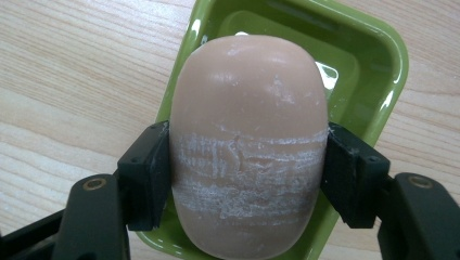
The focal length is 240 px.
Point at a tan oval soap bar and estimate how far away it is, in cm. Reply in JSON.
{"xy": [247, 137], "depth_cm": 7.1}
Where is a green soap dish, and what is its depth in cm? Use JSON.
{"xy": [355, 46], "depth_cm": 10.9}
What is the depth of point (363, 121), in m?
0.107
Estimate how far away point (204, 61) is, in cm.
7.2
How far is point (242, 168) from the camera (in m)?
0.074
